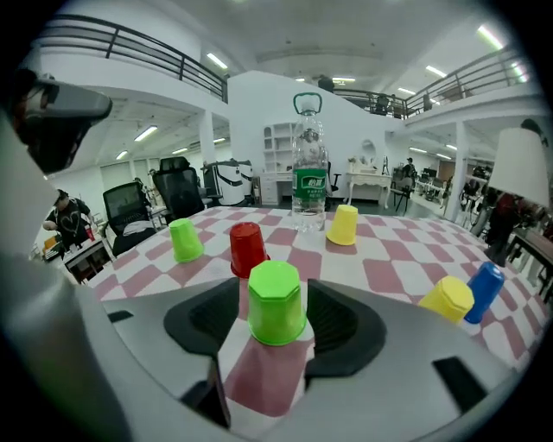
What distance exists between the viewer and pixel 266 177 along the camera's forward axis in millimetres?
2864

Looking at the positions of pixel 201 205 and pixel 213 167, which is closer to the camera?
pixel 201 205

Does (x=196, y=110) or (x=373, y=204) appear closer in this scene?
(x=196, y=110)

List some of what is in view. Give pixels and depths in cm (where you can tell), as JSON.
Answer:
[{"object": "blue cup", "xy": [486, 290]}, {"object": "red cup", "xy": [248, 248], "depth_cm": 19.0}, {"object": "tilted yellow cup", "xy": [452, 297]}, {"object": "green cup", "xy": [277, 302], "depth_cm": 8.7}, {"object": "water bottle", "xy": [308, 186]}]

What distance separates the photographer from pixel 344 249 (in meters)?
0.259

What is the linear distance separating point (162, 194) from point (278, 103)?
3.134m

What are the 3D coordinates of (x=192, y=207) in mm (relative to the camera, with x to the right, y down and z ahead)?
(-977, -116, 1428)

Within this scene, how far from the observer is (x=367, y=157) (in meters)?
2.555

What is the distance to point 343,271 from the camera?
20.4 centimetres

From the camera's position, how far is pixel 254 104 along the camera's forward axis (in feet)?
8.772

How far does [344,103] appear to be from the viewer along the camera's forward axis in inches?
87.43

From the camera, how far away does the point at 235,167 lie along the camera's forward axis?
2398mm

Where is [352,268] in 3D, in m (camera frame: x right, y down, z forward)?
(0.143, 0.093, 0.208)

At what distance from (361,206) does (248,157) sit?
306.9 centimetres

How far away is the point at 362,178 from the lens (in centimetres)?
248.1

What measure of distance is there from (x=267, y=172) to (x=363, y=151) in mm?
2391

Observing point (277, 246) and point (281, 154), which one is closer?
point (277, 246)

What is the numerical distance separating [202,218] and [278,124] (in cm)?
311.3
